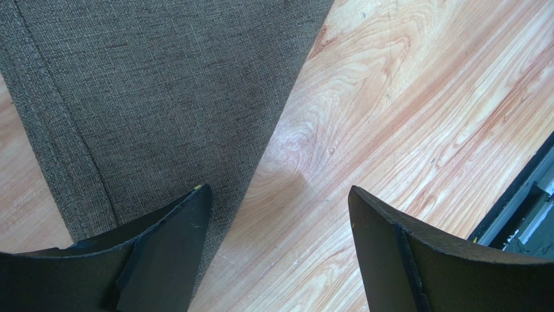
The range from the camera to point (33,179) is 0.13 m.
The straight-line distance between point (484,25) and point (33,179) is 0.31 m.
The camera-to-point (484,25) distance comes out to 0.22 m.
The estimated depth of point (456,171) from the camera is 0.22 m.
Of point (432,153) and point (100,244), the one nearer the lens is point (100,244).
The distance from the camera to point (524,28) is 0.24 m.
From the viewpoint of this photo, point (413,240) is 0.08 m away.
